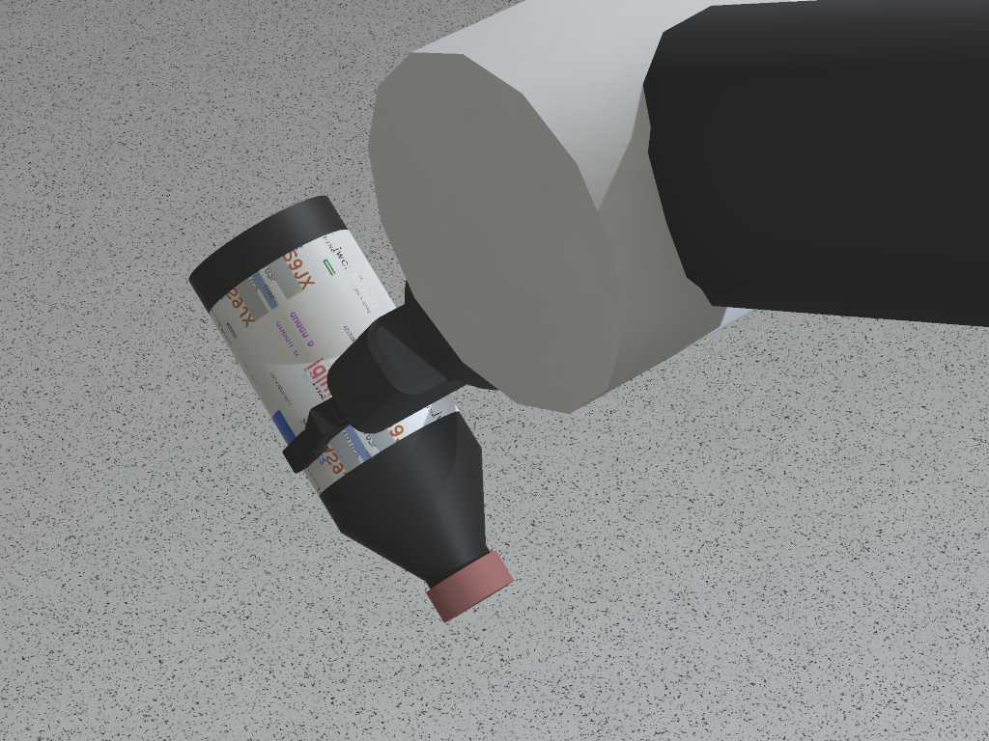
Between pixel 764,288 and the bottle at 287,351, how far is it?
~1.0 ft
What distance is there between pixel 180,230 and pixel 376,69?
~1.0 ft
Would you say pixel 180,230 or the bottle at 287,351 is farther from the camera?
Pixel 180,230
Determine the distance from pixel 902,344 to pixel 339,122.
~2.0 ft
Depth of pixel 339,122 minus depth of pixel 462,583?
~5.6 ft
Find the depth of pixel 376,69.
~9.2 ft
